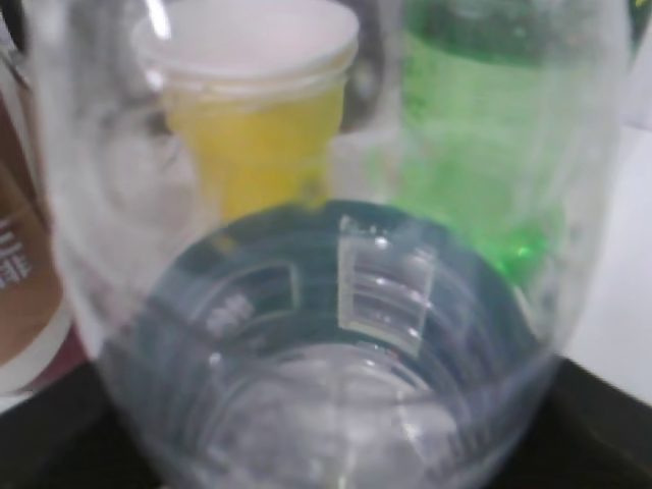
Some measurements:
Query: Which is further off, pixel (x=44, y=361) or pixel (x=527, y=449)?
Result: pixel (x=44, y=361)
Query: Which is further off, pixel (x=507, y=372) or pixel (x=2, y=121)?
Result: pixel (x=2, y=121)
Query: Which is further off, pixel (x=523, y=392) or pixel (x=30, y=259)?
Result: pixel (x=30, y=259)
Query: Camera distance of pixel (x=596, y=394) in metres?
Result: 0.076
